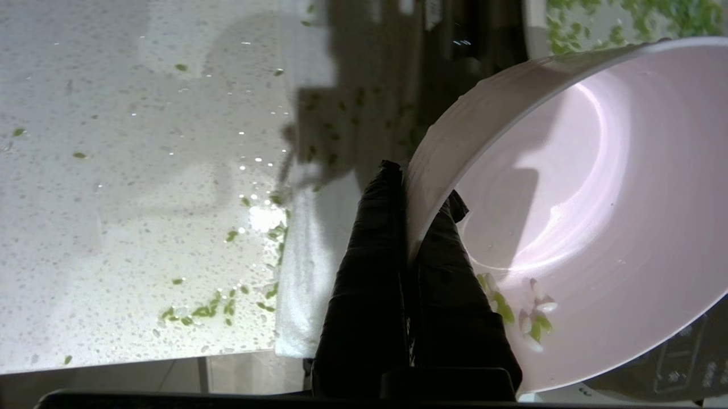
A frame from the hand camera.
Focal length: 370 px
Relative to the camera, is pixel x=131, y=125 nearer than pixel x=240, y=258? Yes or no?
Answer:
Yes
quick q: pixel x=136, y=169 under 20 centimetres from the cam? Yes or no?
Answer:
No
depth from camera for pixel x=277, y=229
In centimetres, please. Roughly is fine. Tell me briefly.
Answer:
Maybe 33 centimetres.
